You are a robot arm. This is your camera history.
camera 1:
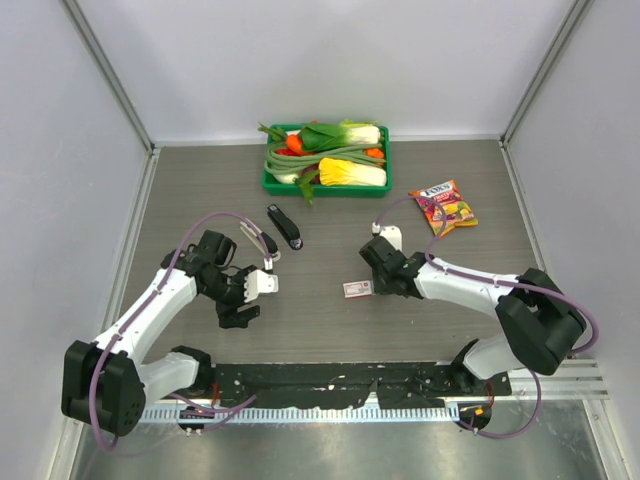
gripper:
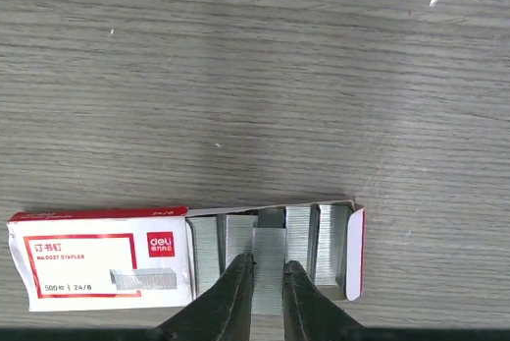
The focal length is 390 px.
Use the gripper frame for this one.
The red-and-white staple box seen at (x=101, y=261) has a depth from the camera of fifteen centimetres.
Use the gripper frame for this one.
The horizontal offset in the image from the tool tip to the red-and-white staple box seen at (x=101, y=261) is six centimetres left.
